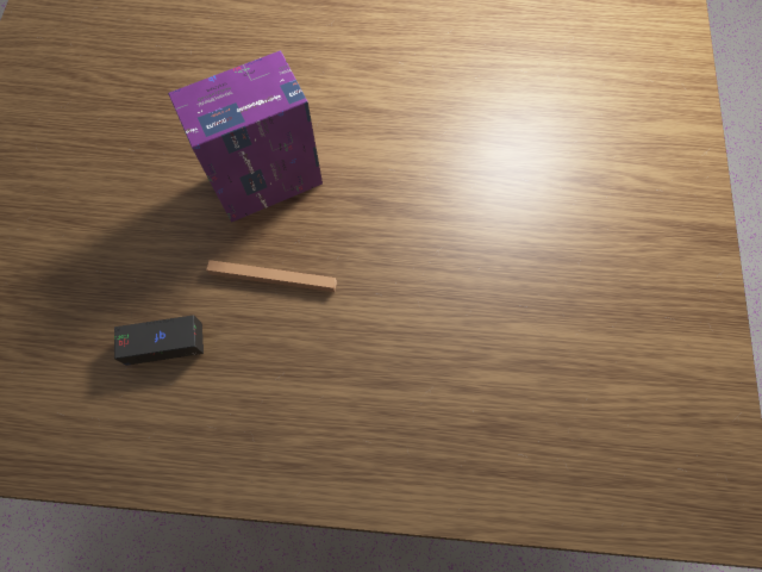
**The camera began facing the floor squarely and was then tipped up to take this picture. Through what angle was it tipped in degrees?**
20 deg

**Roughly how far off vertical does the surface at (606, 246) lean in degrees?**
90 deg

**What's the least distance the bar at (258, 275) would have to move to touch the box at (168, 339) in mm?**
61 millimeters

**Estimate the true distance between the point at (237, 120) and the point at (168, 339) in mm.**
248 millimeters

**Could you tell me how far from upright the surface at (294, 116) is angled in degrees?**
0 deg

